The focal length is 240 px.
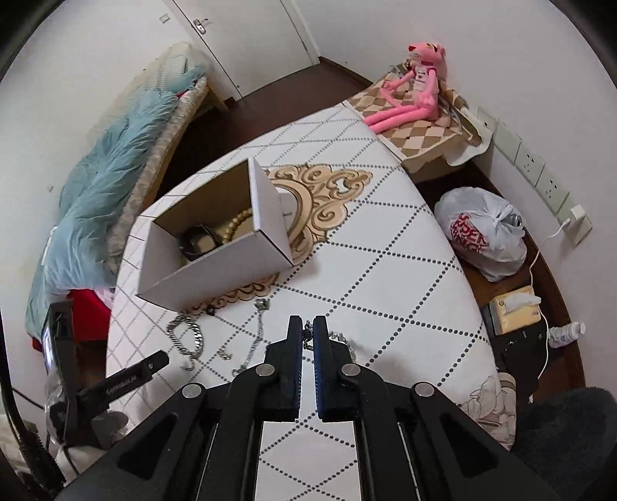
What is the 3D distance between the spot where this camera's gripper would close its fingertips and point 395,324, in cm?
9.4

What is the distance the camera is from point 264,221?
0.676 ft

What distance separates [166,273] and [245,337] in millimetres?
154

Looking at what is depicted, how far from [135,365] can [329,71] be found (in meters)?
2.31

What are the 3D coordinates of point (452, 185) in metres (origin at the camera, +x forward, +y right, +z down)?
(0.665, 0.493, -0.258)

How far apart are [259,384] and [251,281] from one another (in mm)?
196

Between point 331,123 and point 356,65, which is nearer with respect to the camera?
point 331,123

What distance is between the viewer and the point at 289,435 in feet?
0.56

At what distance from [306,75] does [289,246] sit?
2.22 m

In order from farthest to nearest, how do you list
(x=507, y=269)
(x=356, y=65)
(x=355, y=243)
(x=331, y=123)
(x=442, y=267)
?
1. (x=356, y=65)
2. (x=507, y=269)
3. (x=331, y=123)
4. (x=355, y=243)
5. (x=442, y=267)

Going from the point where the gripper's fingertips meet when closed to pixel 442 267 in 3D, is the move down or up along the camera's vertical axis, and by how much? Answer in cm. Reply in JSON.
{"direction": "up", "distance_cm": 3.2}

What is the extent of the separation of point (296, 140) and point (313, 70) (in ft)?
6.92

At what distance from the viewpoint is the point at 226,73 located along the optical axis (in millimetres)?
1670

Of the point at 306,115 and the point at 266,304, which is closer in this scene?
the point at 266,304

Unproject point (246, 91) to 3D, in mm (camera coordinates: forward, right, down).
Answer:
(1915, -615, -1738)

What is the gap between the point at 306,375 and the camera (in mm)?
195

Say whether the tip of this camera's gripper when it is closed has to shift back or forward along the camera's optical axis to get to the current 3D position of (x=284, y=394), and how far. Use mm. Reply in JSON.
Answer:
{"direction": "back", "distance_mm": 64}

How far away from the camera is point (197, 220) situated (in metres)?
0.31

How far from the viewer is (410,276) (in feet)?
0.65

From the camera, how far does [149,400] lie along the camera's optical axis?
0.24 metres

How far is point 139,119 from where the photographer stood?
0.93m

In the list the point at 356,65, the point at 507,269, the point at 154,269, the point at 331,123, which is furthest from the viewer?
the point at 356,65

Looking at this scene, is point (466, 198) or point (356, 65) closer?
point (466, 198)

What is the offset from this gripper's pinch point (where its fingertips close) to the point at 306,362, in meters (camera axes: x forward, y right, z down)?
(0.071, -0.001, 0.054)

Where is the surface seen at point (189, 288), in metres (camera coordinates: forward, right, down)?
(0.239, -0.129, 0.029)

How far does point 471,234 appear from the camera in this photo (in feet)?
1.46

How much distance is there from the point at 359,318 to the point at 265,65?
8.252 feet
